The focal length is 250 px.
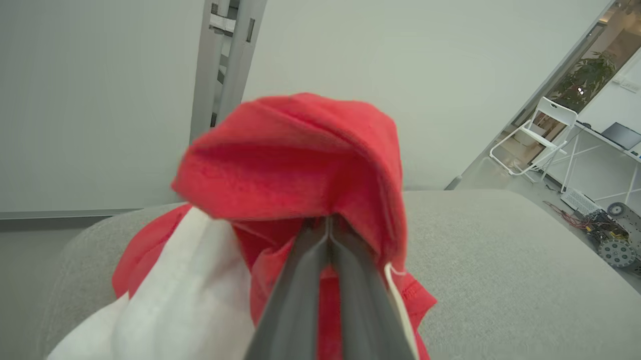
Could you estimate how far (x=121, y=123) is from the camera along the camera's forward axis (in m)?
0.408

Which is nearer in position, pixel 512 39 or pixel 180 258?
pixel 180 258

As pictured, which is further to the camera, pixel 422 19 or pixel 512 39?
pixel 512 39

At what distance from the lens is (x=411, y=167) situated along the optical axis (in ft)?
2.821

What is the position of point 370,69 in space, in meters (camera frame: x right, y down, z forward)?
(0.111, -0.240, 0.532)

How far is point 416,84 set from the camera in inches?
24.08

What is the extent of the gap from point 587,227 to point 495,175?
914 millimetres

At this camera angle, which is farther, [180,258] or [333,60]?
[333,60]

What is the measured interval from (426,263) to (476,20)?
579 millimetres

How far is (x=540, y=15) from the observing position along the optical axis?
61.1 cm

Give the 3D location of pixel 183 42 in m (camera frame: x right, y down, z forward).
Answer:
(-0.210, -0.210, 0.370)

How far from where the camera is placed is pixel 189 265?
0.357 feet

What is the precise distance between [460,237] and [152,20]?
564mm

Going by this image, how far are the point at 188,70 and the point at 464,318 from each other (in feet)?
1.687

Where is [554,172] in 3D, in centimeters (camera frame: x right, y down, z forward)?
(281.9, -7.9, 285.0)

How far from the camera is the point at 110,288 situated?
179 mm

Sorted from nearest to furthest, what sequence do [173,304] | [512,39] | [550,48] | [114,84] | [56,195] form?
[173,304] < [114,84] < [56,195] < [512,39] < [550,48]

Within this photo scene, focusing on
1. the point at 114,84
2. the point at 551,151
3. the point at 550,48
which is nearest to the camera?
the point at 114,84

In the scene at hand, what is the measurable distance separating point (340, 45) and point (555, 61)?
825 mm

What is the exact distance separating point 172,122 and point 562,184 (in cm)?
388.3

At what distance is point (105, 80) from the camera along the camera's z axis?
1.175 ft

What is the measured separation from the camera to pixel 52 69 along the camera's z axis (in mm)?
321

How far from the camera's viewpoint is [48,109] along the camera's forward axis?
0.349 m
